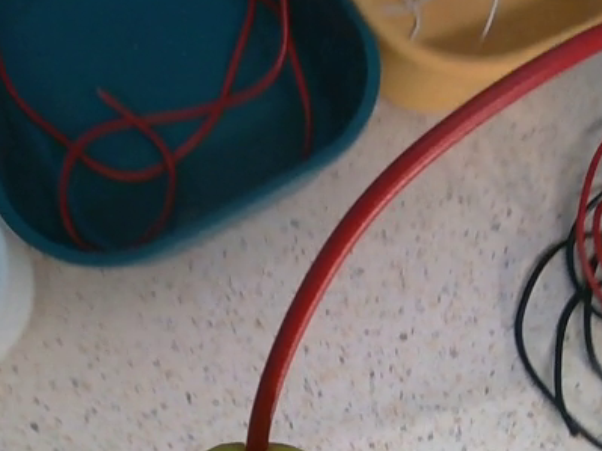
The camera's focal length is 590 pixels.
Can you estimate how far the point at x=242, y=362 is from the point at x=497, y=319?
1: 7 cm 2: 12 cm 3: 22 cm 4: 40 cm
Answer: 2
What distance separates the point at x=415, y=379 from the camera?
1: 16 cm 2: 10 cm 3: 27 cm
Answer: 3
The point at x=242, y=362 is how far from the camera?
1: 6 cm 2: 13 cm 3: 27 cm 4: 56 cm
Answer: 3
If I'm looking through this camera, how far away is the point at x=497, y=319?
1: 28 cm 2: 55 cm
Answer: 1
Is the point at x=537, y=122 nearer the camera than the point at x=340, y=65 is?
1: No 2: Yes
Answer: 1
